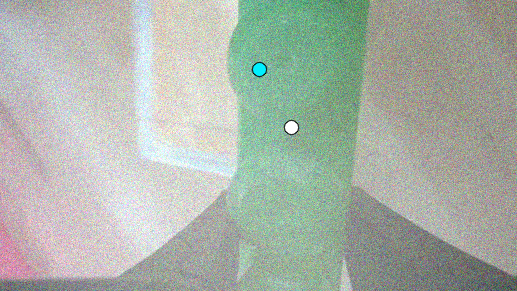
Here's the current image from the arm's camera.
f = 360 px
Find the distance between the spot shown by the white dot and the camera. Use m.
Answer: About 0.080m.
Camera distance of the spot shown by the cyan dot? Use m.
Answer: About 0.075m.
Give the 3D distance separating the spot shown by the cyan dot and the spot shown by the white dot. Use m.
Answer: About 0.015m.
